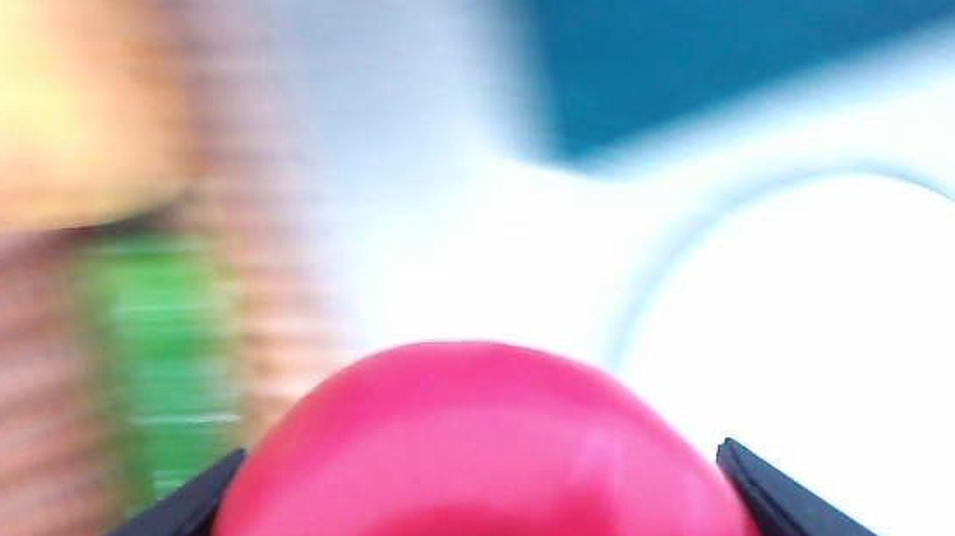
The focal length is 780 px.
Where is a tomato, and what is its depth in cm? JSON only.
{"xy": [443, 471], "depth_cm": 8.1}
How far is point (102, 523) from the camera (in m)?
0.264
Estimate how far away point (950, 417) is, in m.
0.336
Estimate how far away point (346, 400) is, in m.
0.090
